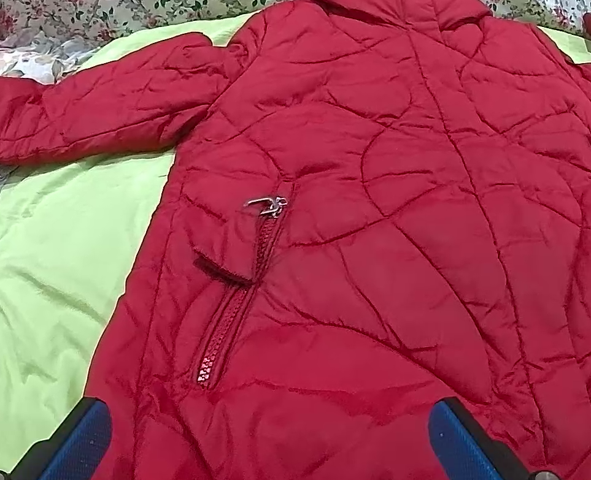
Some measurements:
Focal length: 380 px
From where this photo was taken, how far away is the red quilted coat near (x=385, y=282)?
Answer: roughly 20.8cm
Which is the more faraway one, the surface at (x=360, y=92) or the surface at (x=522, y=389)?
Answer: the surface at (x=360, y=92)
What's the z-distance of the surface at (x=68, y=102) from the camera?
Answer: roughly 38.2cm
Distance from the surface at (x=68, y=102) to the red quilted coat near (x=385, y=282)?
Answer: roughly 41.7cm
the surface at (x=235, y=27) further than 100cm from cam
(yes/no)
Answer: no
How far is the surface at (x=521, y=192) from me, looking through this camera?
Answer: roughly 25.5cm
